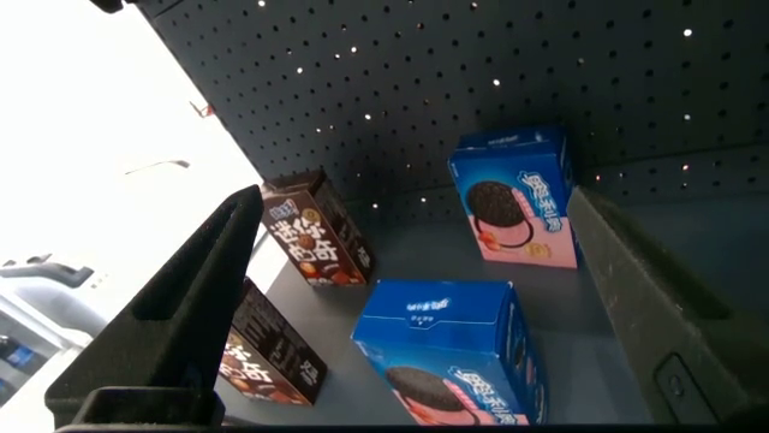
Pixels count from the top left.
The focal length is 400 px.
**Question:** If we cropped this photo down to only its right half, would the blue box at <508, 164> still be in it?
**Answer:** yes

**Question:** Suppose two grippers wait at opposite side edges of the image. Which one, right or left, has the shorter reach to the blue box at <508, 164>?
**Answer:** right

